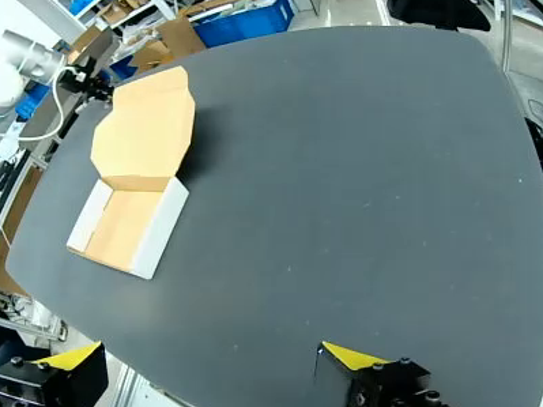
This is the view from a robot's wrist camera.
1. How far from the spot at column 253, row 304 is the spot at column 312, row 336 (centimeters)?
7.3
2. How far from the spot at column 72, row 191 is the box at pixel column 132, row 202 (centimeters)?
26.0
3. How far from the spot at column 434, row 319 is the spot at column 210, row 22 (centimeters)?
266.0
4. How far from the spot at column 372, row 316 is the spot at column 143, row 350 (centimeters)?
27.2
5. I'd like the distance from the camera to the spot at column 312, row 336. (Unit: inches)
9.9
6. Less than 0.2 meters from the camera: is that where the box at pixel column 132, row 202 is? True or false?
False.
